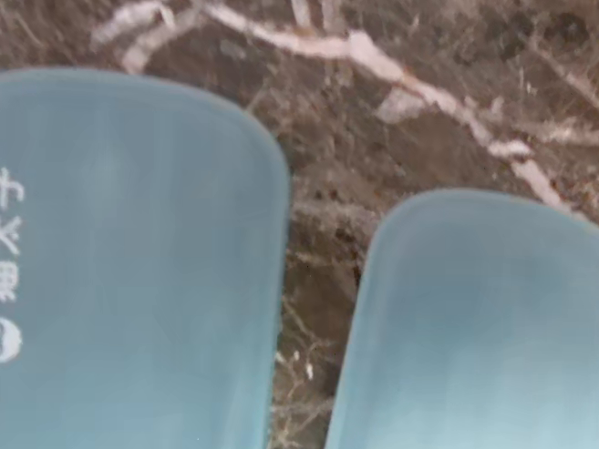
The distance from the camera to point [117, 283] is 15.5 cm.
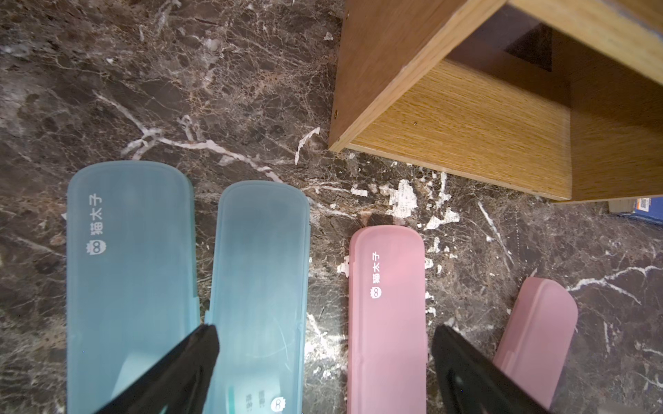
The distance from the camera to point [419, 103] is 23.5 cm.
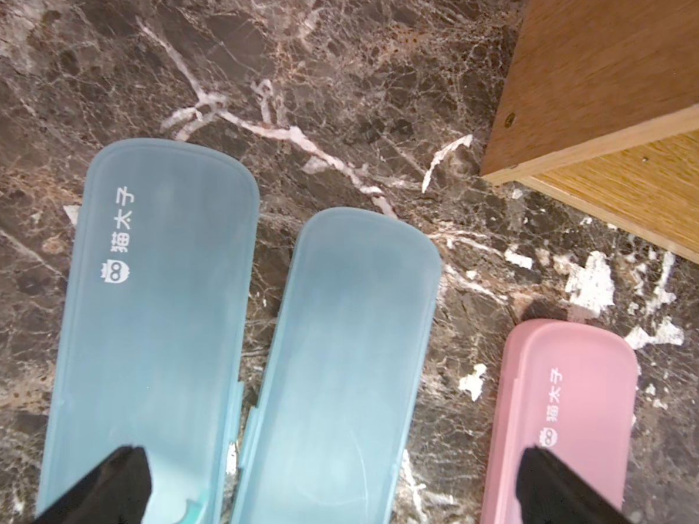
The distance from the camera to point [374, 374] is 19.3 cm.
